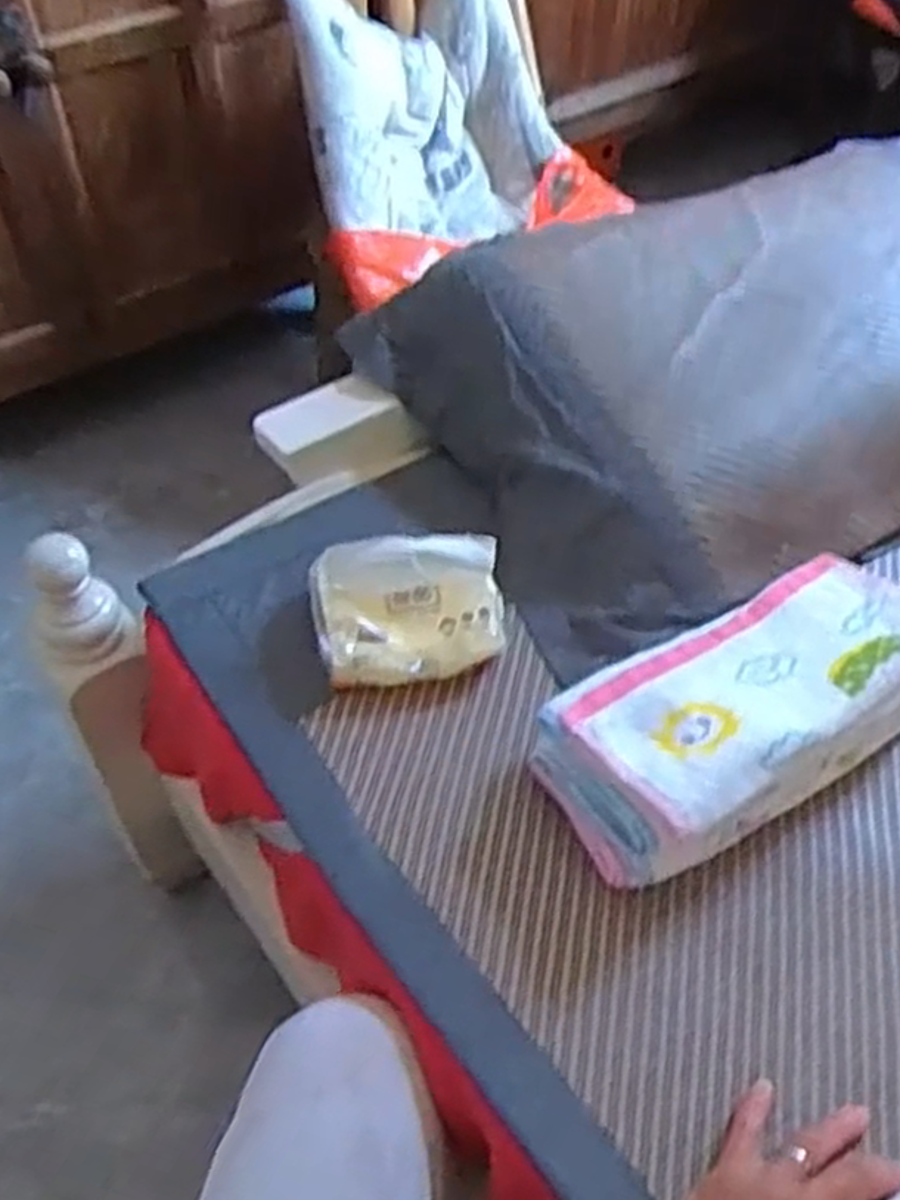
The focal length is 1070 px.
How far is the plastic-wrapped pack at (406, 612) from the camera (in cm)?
73.8
